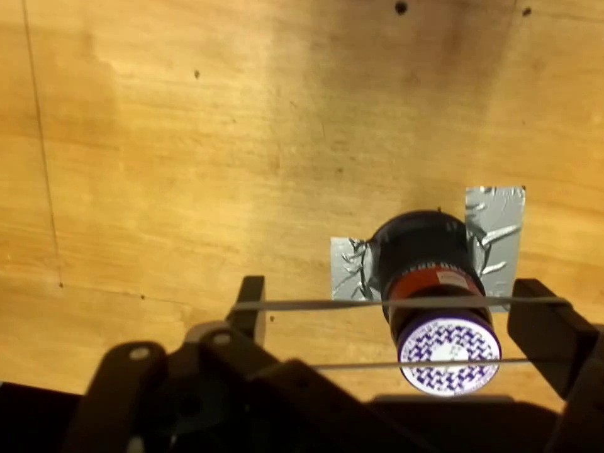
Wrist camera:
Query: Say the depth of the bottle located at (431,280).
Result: 0.323 metres or so.
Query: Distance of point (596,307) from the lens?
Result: 0.422 metres.
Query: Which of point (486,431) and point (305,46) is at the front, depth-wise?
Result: That would be point (486,431).
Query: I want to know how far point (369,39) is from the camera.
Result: About 0.356 metres.
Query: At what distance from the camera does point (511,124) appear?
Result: Looks like 0.369 metres.
